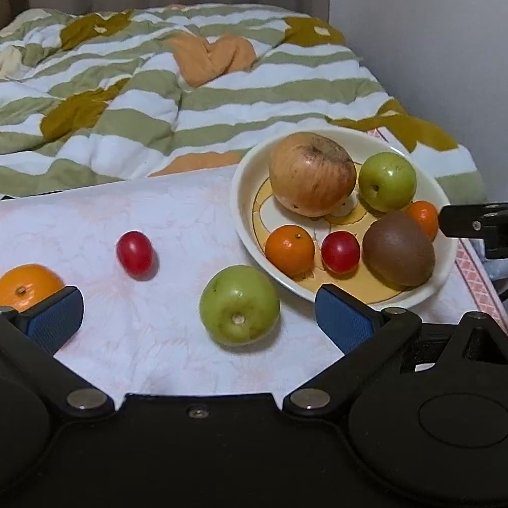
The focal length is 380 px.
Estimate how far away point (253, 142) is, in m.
0.626
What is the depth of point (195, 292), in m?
0.284
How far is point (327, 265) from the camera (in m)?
0.278
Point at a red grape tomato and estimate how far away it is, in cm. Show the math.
Location: (135, 252)
Opposite edges: (125, 233), (145, 273)
Size in the image = √((145 − 125)² + (273 − 233)²) = 45 px
True size ≈ 3.4 cm
Distance from the camera = focal length × true size / size in the image = 380 × 3.4 / 45 = 28.7 cm
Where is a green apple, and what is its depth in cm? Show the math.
Location: (239, 305)
Opposite edges: (202, 323), (274, 287)
Size in the image = √((274 − 202)² + (323 − 287)²) = 80 px
True size ≈ 5.2 cm
Distance from the camera = focal length × true size / size in the image = 380 × 5.2 / 80 = 24.7 cm
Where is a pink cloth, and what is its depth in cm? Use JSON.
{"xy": [78, 226], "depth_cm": 32.7}
